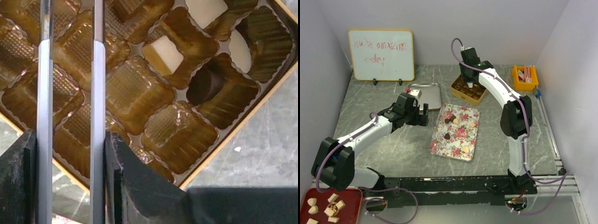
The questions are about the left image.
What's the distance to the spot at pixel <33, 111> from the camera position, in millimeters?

246 mm

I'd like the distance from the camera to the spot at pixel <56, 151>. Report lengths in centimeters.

23.5 cm

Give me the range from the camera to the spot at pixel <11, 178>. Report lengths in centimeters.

9.4 cm

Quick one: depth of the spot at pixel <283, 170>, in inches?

13.3 in

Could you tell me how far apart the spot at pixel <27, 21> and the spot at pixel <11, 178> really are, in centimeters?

17.8 cm

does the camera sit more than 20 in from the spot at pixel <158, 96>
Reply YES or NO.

NO

